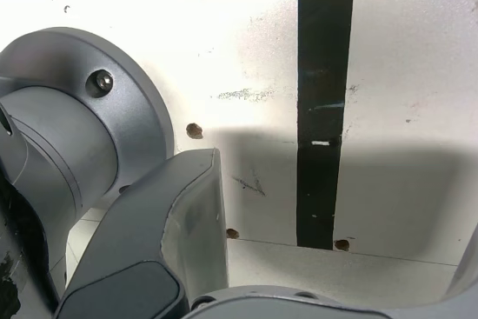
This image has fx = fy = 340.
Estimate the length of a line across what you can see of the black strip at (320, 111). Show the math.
True size ≈ 1.9 cm
Opposite edges: (298, 111), (342, 112)
Size in the image = √((342 - 298)² + (112 - 111)²) = 44 px
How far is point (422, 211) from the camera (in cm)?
16.5
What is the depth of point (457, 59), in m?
0.13
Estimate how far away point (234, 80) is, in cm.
15.5
